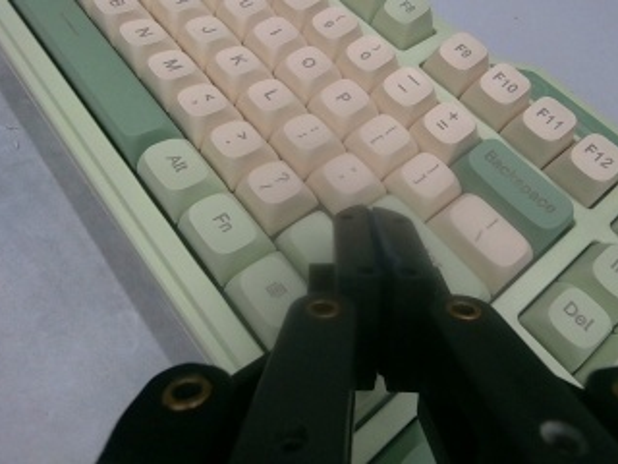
From the viewpoint of this photo, the point at 572,234 is 12.0 cm away.
From the viewpoint of this photo, the point at 282,350 is 6.3 cm away.
From the viewpoint of this photo, the point at 562,111 is 12.9 cm away.
From the viewpoint of this photo, the point at 43,33 is 14.6 cm away.
From the viewpoint of this photo, the point at 371,335 is 7.8 cm away.
From the viewpoint of this photo, the point at 462,72 is 14.0 cm away.
From the lens, the point at 33,130 is about 15.6 cm away.
The distance from the point at 43,33 to the point at 462,72 is 14.2 cm.
